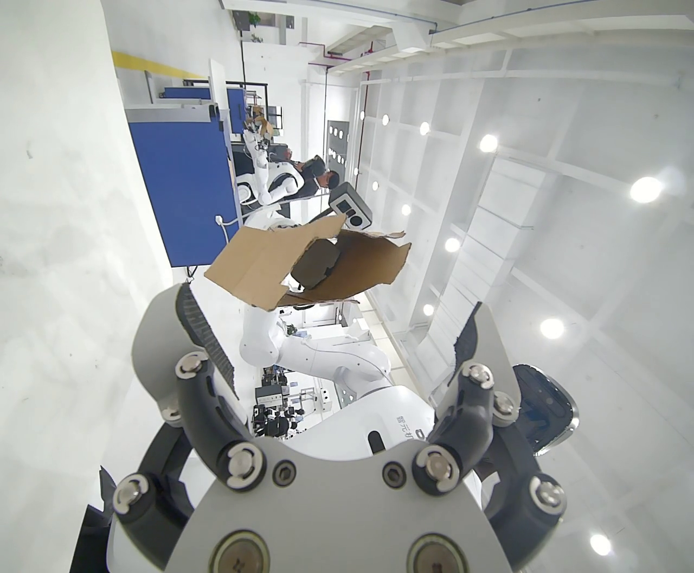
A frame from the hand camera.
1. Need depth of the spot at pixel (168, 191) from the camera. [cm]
Estimated at 102.5 cm.
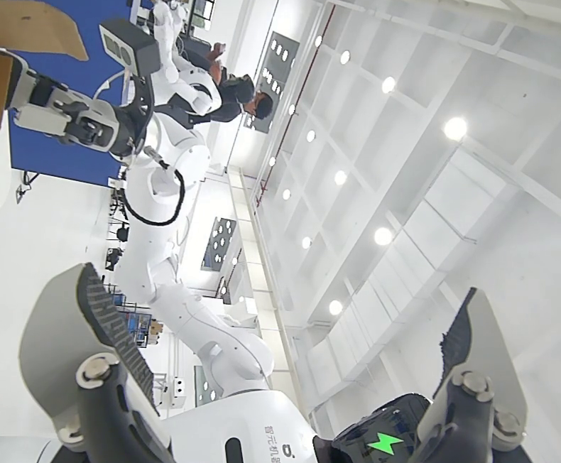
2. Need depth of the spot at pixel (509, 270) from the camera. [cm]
Estimated at 463.4 cm.
